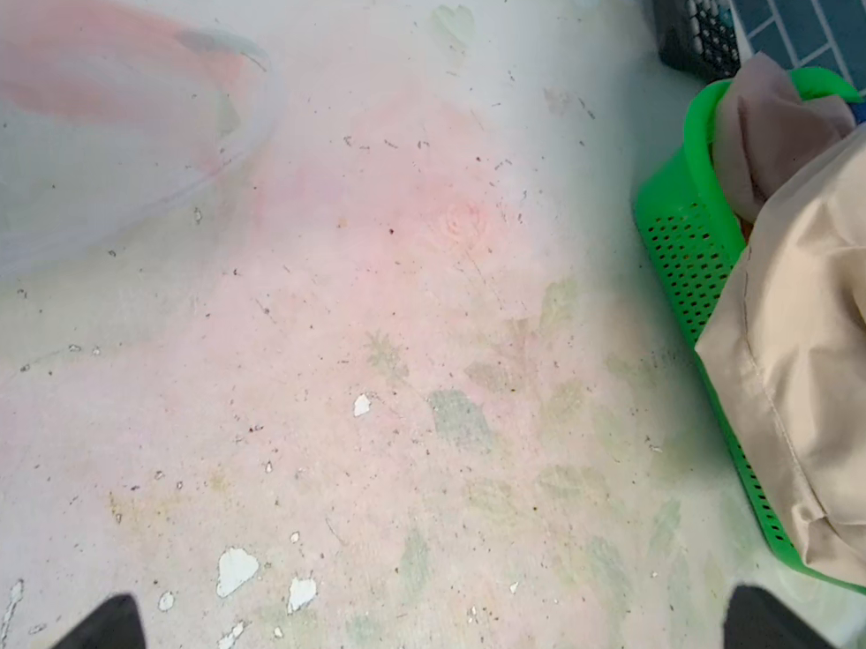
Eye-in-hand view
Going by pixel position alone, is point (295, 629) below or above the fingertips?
Below
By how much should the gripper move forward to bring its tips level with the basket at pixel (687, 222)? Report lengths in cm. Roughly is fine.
About 34cm
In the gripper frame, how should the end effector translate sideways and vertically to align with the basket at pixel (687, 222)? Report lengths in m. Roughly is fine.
Right: 0.19m, then down: 0.08m
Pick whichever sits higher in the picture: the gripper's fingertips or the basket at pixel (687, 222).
The basket at pixel (687, 222)
